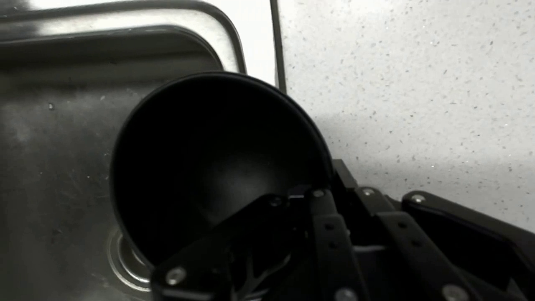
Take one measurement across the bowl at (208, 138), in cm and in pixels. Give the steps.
Real span ~ 11.5 cm
Edge pixels: (115, 196), (302, 109)
Span in the image = sqrt((302 - 115)**2 + (196 - 109)**2) = 206 px
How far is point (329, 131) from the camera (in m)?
0.267
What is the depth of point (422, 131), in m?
0.260
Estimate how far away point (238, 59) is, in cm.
26.2
